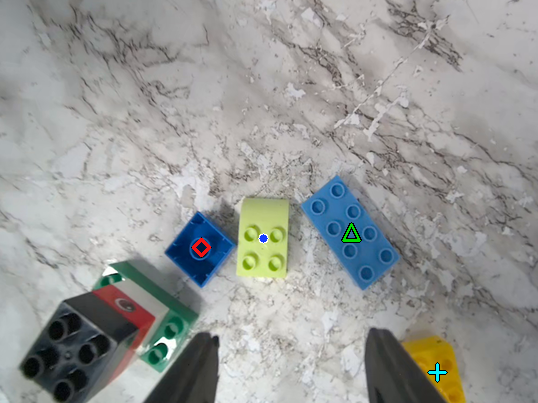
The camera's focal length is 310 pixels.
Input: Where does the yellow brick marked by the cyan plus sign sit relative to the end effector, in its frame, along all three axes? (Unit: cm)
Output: 9.1 to the right, then 9.1 down, then 5.3 forward
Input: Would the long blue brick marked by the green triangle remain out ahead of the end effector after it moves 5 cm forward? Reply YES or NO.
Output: YES
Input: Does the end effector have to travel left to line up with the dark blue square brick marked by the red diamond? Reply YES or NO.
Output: YES
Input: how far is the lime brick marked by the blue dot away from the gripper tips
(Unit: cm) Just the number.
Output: 10.0
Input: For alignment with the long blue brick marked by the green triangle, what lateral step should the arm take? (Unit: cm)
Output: 4.1 to the right
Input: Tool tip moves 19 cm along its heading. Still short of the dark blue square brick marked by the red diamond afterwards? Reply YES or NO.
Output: NO
